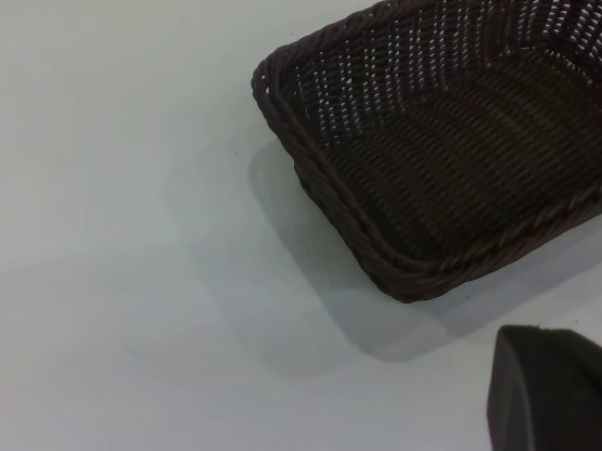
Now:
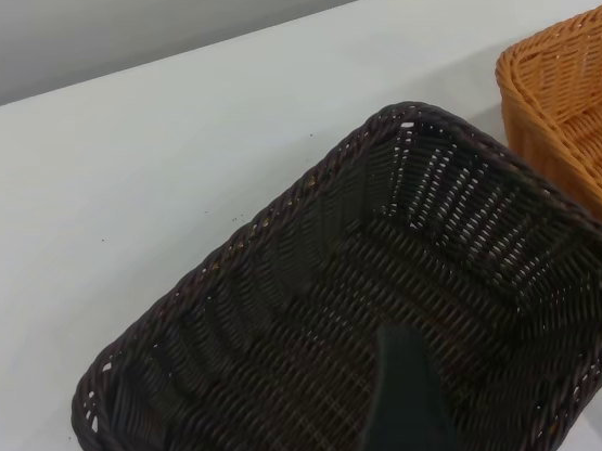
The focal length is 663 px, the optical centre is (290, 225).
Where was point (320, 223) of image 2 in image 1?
[480, 21]
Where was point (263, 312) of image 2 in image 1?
[411, 89]
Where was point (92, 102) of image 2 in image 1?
out of view
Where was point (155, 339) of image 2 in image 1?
[322, 52]
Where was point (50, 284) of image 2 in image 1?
[243, 53]
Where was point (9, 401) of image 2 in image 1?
[196, 118]
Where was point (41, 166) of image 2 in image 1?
out of view
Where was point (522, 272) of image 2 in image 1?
out of view
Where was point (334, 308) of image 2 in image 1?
[475, 104]
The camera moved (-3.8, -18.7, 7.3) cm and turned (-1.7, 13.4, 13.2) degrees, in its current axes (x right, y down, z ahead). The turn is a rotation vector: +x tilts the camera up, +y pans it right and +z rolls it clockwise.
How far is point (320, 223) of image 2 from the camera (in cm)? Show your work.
Match in image 1: (480, 21)
Lens distortion: small
With the camera's turn undone = (480, 21) rotated by (1.7, -13.4, -13.2) degrees = (270, -14)
Parallax in y = -14 - 223 = -237 px
Pixels from centre = -14 - 225 = -239 px
Depth = (focal length * move down - pixels from centre * move ahead) / parallax = (663 * (-18.7) - (-239) * 7.3) / (-237) = (-12398.1 - (-1744.7)) / (-237) = -10653.4 / (-237) = 45.0 cm
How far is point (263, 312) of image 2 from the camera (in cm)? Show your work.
Match in image 1: (411, 89)
Lens distortion: small
With the camera's turn undone = (411, 89) rotated by (1.7, -13.4, -13.2) degrees = (220, 64)
Parallax in y = 64 - 312 = -248 px
Pixels from centre = 64 - 225 = -161 px
Depth = (focal length * move down - pixels from centre * move ahead) / parallax = (663 * (-18.7) - (-161) * 7.3) / (-248) = (-12398.1 - (-1175.3)) / (-248) = -11222.8 / (-248) = 45.3 cm
